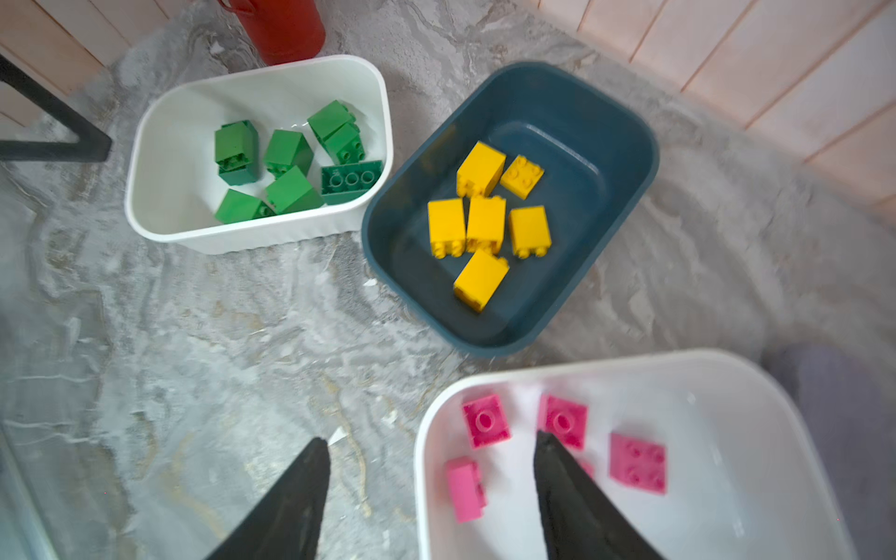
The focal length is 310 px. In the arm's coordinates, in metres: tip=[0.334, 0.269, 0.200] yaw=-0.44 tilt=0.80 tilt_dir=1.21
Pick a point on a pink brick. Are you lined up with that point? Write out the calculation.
Pink brick: pixel (636, 456)
Where the gripper would land, going straight down: (439, 417)
Offset right in the image ≈ 0.145 m
Offset up in the image ≈ -0.028 m
Image right, in the arm's axes = (cos(yaw), sin(yaw)) = (cos(-0.44), sin(-0.44)) = (0.905, -0.426)
Image up, in the arm's axes = (-sin(yaw), cos(yaw)) = (0.426, 0.905)
Move = offset right · image right + offset up · image up = 0.145 · (0.905, -0.426) + (-0.028) · (0.426, 0.905) = (0.119, -0.087) m
Goal = tip + move = (0.334, 0.269) + (0.119, -0.087) = (0.453, 0.182) m
Length of the move = √(0.119² + (-0.087)²) = 0.147 m
Lined up (within 0.02 m)? 0.147 ≥ 0.02, so no
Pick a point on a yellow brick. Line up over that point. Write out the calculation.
Yellow brick: pixel (483, 273)
Where the gripper would land, going straight down: (439, 417)
Offset right in the image ≈ 0.039 m
Offset up in the image ≈ 0.106 m
Image right, in the arm's axes = (cos(yaw), sin(yaw)) = (cos(-0.44), sin(-0.44)) = (0.905, -0.426)
Image up, in the arm's axes = (-sin(yaw), cos(yaw)) = (0.426, 0.905)
Move = offset right · image right + offset up · image up = 0.039 · (0.905, -0.426) + 0.106 · (0.426, 0.905) = (0.080, 0.079) m
Goal = tip + move = (0.334, 0.269) + (0.080, 0.079) = (0.414, 0.348) m
Length of the move = √(0.080² + 0.079²) = 0.112 m
Lined up before the move (within 0.02 m)? 0.112 ≥ 0.02, so no
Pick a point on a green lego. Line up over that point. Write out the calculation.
Green lego: pixel (294, 195)
Where the gripper would land, going straight down: (439, 417)
Offset right in the image ≈ -0.139 m
Offset up in the image ≈ 0.184 m
Image right, in the arm's axes = (cos(yaw), sin(yaw)) = (cos(-0.44), sin(-0.44)) = (0.905, -0.426)
Image up, in the arm's axes = (-sin(yaw), cos(yaw)) = (0.426, 0.905)
Move = offset right · image right + offset up · image up = -0.139 · (0.905, -0.426) + 0.184 · (0.426, 0.905) = (-0.047, 0.226) m
Goal = tip + move = (0.334, 0.269) + (-0.047, 0.226) = (0.287, 0.495) m
Length of the move = √((-0.047)² + 0.226²) = 0.231 m
Lined up before the move (within 0.02 m)? 0.231 ≥ 0.02, so no
